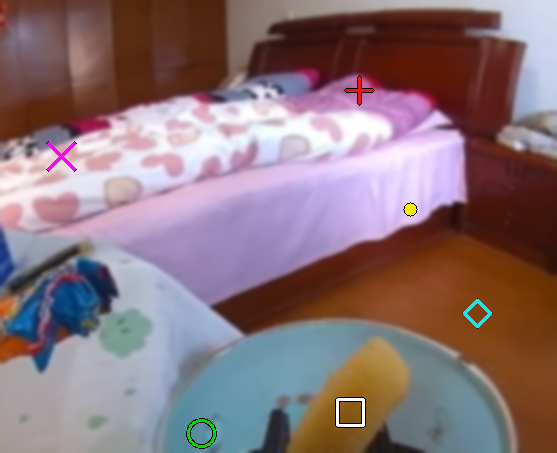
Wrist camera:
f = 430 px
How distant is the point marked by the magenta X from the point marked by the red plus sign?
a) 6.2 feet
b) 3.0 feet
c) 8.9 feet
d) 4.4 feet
d
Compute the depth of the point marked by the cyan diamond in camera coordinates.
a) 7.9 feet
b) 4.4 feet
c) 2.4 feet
b
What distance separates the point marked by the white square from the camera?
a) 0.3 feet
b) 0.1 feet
a
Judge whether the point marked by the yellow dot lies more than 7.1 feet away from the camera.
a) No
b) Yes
a
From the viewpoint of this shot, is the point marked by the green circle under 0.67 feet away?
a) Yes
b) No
b
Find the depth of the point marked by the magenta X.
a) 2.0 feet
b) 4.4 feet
b
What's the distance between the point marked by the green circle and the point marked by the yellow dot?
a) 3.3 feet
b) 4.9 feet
b
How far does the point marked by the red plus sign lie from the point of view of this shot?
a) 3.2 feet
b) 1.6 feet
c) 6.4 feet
c
